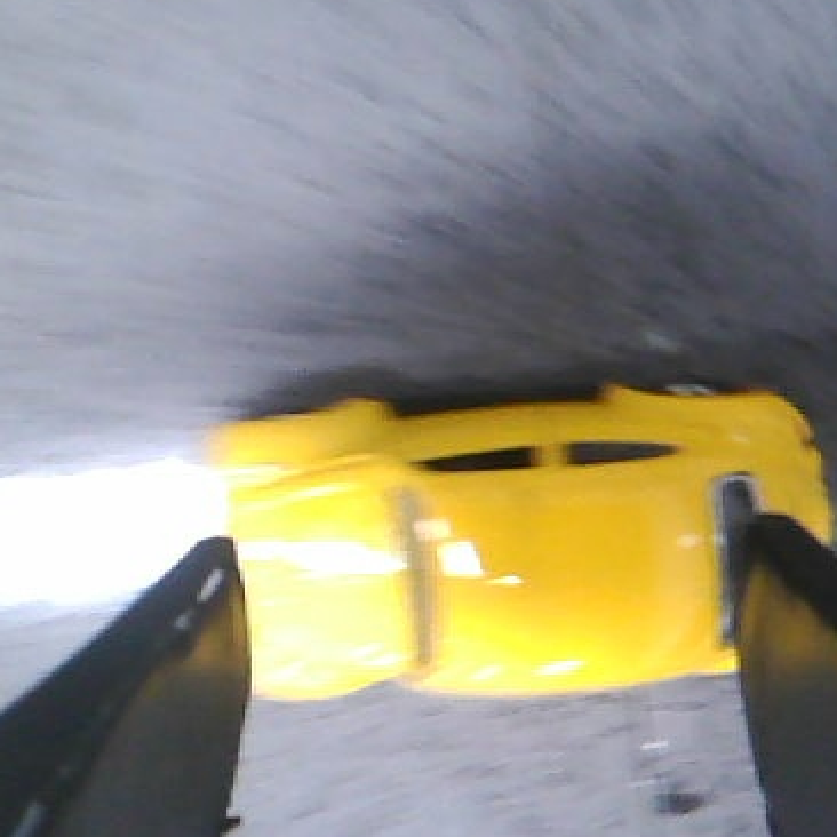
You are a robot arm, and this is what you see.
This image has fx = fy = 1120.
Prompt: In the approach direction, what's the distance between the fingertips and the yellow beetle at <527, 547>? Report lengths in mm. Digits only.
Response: 46

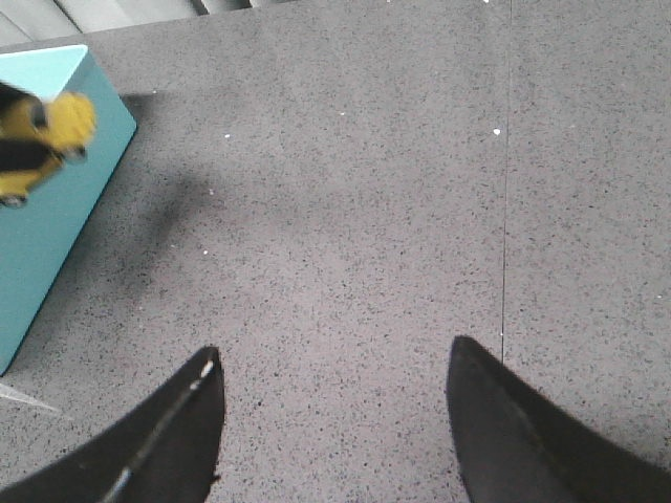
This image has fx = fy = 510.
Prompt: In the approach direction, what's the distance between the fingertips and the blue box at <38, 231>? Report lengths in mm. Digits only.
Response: 338

